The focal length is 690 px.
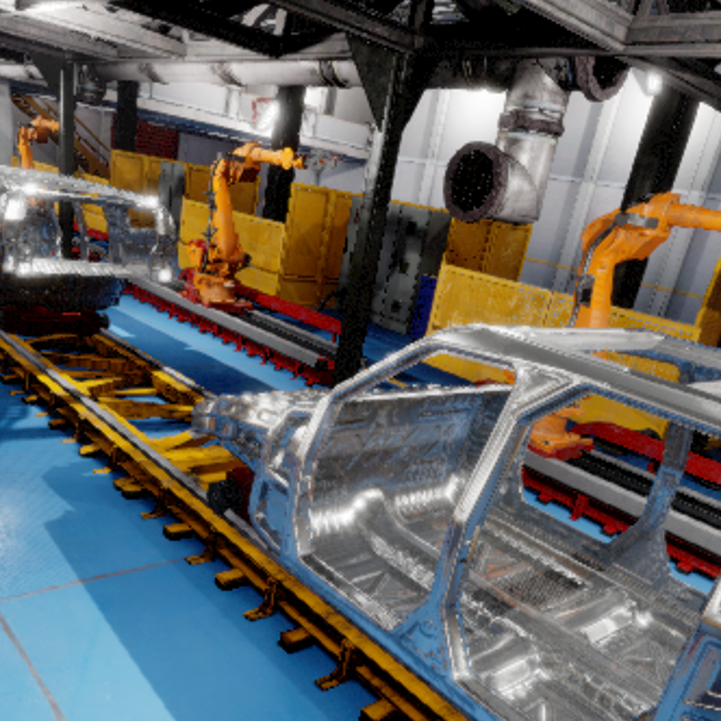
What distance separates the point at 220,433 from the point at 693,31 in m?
3.88

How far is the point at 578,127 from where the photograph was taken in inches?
1089

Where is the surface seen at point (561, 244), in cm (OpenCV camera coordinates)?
(757, -411, 2803)

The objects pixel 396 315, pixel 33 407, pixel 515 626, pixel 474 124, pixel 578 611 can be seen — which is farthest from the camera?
pixel 474 124

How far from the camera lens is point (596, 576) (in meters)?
3.94

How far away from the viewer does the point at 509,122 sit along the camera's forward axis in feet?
19.5

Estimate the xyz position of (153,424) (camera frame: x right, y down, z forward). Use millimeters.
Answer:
(-1920, 621, 6333)

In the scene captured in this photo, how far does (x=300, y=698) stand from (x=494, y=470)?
1540 millimetres

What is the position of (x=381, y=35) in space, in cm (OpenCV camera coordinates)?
(15, -260, 637)

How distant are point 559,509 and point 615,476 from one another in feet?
2.10

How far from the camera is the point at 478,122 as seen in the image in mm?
30973

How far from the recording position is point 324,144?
3340 centimetres

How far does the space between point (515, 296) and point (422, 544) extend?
664 cm

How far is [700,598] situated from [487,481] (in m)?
1.91

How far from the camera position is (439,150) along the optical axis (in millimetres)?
32497

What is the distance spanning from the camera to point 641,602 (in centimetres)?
373

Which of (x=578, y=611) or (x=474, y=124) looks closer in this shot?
(x=578, y=611)

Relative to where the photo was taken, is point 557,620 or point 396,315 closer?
point 557,620

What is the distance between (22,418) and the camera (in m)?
5.92

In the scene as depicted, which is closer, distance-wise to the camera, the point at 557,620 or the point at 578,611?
the point at 557,620

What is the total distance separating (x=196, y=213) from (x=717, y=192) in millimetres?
17023

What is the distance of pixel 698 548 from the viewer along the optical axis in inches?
205

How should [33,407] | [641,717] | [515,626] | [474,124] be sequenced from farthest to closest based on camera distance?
[474,124] → [33,407] → [515,626] → [641,717]
